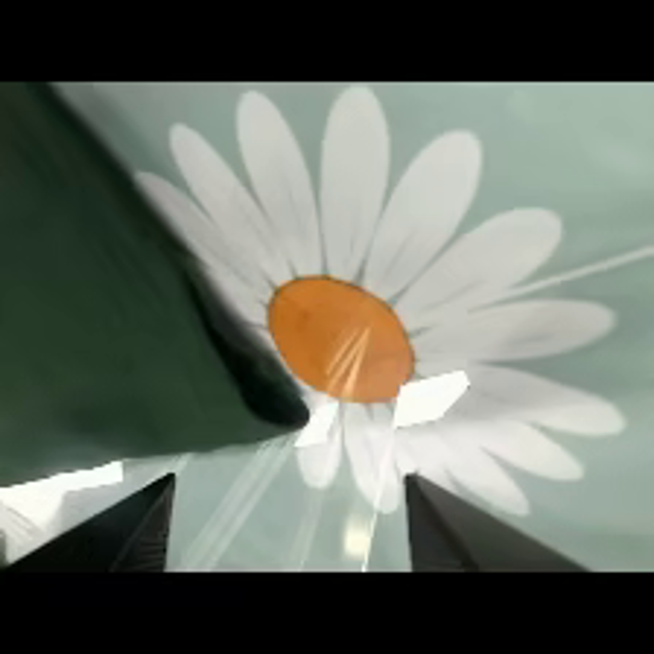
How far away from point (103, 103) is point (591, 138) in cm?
11.1

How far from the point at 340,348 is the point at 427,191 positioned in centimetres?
5.7

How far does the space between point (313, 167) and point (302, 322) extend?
4.8 centimetres

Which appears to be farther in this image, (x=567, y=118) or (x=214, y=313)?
(x=214, y=313)

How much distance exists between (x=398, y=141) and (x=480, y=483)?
10.6 centimetres

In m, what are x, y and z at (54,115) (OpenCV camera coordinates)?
(-0.059, -0.064, 0.173)

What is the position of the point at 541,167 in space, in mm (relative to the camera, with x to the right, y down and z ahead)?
(49, -37, 126)

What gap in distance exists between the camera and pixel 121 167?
0.177m

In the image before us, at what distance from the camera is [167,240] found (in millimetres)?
188

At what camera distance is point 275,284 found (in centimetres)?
18.0

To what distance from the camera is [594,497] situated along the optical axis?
17.9cm

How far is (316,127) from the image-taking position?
5.60 inches

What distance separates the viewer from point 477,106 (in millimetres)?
124

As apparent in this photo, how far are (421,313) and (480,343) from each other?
1.6cm

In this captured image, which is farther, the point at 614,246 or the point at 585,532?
the point at 585,532

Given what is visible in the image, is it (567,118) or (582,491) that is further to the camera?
(582,491)

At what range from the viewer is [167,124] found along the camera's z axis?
0.525 ft

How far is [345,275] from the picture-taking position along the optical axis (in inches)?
6.57

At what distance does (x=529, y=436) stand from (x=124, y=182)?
0.416ft

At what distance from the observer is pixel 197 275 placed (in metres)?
0.193

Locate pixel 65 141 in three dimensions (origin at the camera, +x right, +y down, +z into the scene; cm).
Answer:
(-5.8, -5.9, 17.8)
